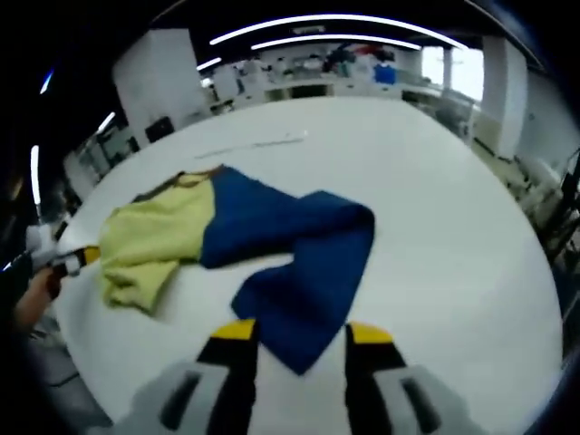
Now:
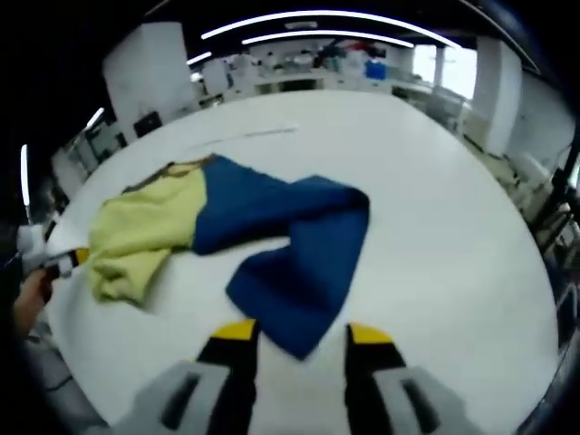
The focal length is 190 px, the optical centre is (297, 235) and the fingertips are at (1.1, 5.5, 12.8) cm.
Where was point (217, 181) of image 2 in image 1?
[225, 194]
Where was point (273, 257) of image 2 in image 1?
[277, 275]
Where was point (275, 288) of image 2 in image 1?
[277, 304]
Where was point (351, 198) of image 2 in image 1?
[356, 215]
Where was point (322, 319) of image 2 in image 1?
[324, 335]
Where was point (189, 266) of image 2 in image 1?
[197, 279]
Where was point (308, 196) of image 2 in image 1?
[314, 213]
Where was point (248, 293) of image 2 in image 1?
[252, 308]
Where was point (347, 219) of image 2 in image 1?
[352, 237]
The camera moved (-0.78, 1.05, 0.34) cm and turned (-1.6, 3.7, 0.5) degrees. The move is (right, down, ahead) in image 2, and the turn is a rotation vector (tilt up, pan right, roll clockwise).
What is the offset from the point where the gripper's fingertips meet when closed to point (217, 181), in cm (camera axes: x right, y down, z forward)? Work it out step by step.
In image 1: (225, 194)
Lens distortion: small
Corrected for the turn = (225, 194) rotated by (1.6, -3.7, -0.5) degrees = (210, 188)
Parallax in x = 210 - 217 = -7 px, too small to triangulate
Estimated depth ≈ 25.6 cm
Right of the camera ≈ -12.0 cm
Down from the camera ≈ -8.0 cm
Offset = (right, down, depth) - fingertips = (-12.0, -8.0, 25.6) - (1.1, 5.5, 12.8) = (-13.1, -13.5, 12.8) cm
Would closing now pinch that exact spot? no
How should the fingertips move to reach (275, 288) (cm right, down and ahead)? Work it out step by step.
In image 1: (277, 304)
Lens distortion: too large to triangulate
Estimated depth ≈ 14.2 cm
Right of the camera = (x - centre x) · depth / focal length = (275 - 297) · 14.2 / 190 = -1.6 cm
Down from the camera = (y - centre y) · depth / focal length = (288 - 235) · 14.2 / 190 = 4.0 cm
Offset = (right, down, depth) - fingertips = (-1.6, 4.0, 14.2) - (1.1, 5.5, 12.8) = (-2.7, -1.5, 1.4) cm
Would closing now pinch that exact spot? maybe
